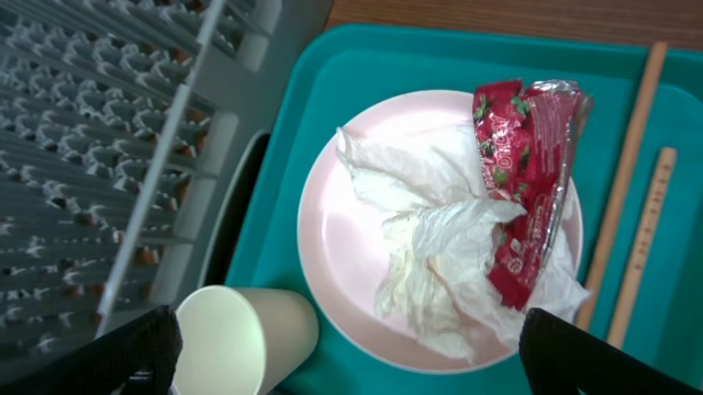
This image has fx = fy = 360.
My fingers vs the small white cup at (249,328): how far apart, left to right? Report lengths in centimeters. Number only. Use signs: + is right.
-5.6
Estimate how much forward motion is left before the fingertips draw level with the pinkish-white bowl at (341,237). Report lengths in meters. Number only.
0.161
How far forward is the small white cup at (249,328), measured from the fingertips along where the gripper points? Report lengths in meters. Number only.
0.080
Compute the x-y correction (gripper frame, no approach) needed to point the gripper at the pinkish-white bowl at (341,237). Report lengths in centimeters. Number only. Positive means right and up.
[-0.7, -6.9]
